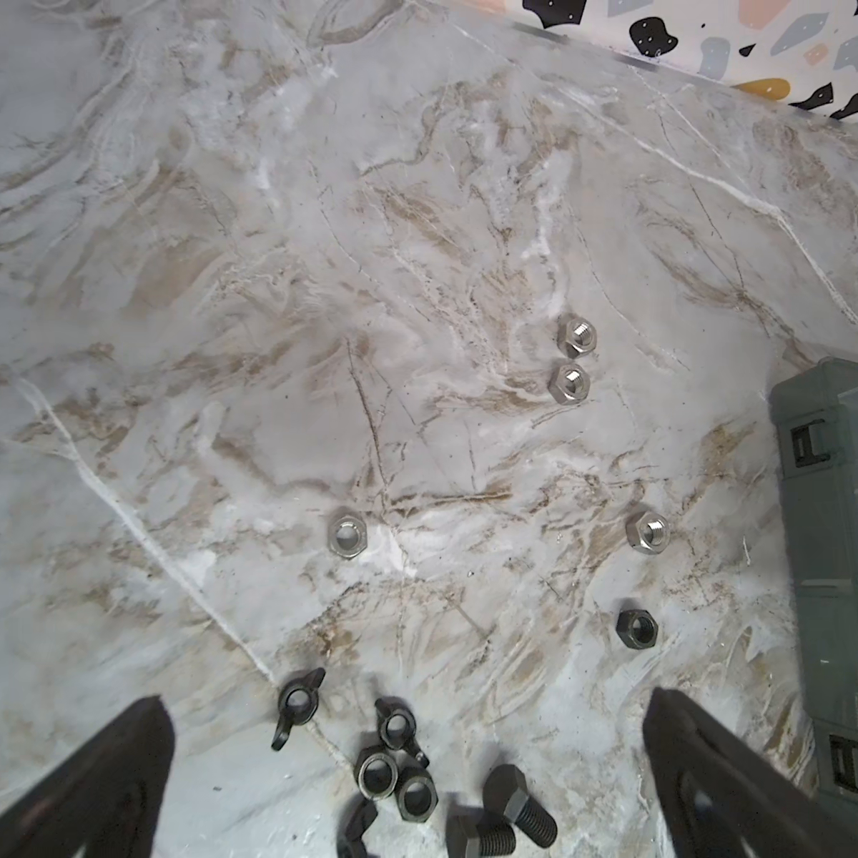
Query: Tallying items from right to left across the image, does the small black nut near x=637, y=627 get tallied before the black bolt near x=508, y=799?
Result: Yes.
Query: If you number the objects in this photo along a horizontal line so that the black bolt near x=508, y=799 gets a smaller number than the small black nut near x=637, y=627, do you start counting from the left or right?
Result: Left.
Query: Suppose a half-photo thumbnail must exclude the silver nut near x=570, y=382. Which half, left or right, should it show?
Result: Left.
